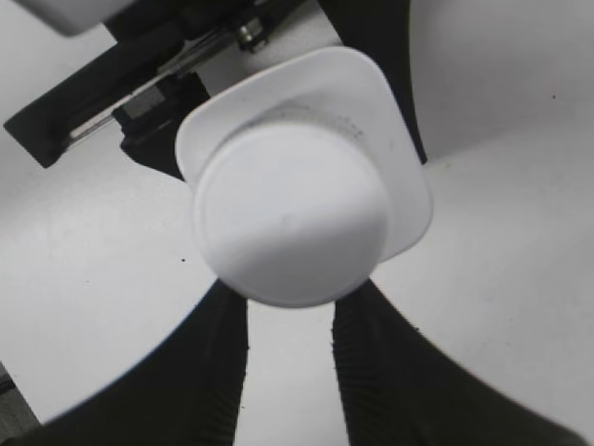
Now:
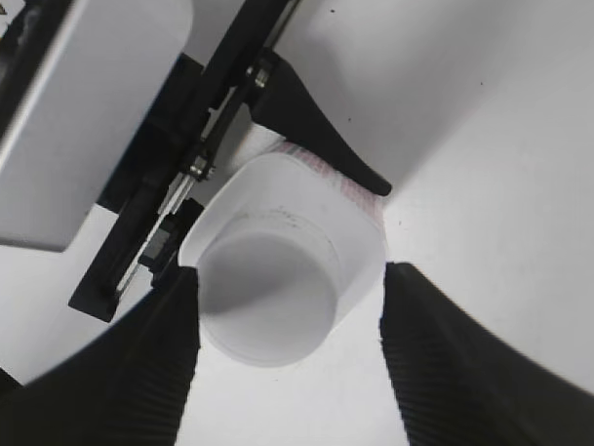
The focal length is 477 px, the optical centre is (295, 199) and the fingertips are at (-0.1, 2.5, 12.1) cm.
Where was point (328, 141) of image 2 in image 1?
[398, 74]
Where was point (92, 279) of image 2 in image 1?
[49, 106]
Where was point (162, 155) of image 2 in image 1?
out of view
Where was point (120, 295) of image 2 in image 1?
[71, 143]
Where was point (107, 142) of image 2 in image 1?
out of view
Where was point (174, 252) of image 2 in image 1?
[168, 120]
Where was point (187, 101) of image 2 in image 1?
out of view
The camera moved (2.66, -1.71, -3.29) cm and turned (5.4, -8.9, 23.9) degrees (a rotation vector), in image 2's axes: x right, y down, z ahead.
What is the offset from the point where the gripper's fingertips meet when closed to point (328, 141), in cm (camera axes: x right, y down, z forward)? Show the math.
In image 1: (398, 74)
Lens distortion: small
With the camera's turn undone = (398, 74) rotated by (-5.4, 8.9, -23.9) degrees = (421, 70)
Disparity in x = 421 - 328 = 93 px
Pixels from centre = 421 - 295 = 126 px
Depth = (focal length * move right - pixels from centre * move ahead) / disparity = (477 * 2.66 - 126 * (-3.29)) / 93 = (1268.82 - (-414.54)) / 93 = 1683.36 / 93 = 18.1 cm
Right of the camera = (x - centre x) * depth / focal length = (328 - 295) * 18.1 / 477 = 1.3 cm
Down from the camera = (y - centre y) * depth / focal length = (141 - 199) * 18.1 / 477 = -2.2 cm
Offset = (right, down, depth) - fingertips = (1.3, -2.2, 18.1) - (-0.1, 2.5, 12.1) = (1.4, -4.7, 6.0) cm
Is that point where the fingertips would close? no
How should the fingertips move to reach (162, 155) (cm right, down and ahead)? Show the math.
In image 1: out of view, so can't triangulate
Estimated depth: about 15.3 cm
Right of the camera = (x - centre x) * depth / focal length = (162 - 295) * 15.3 / 477 = -4.3 cm
Down from the camera = (y - centre y) * depth / focal length = (155 - 199) * 15.3 / 477 = -1.4 cm
Offset = (right, down, depth) - fingertips = (-4.3, -1.4, 15.3) - (-0.1, 2.5, 12.1) = (-4.2, -3.9, 3.2) cm
Is that point where the fingertips would close? no
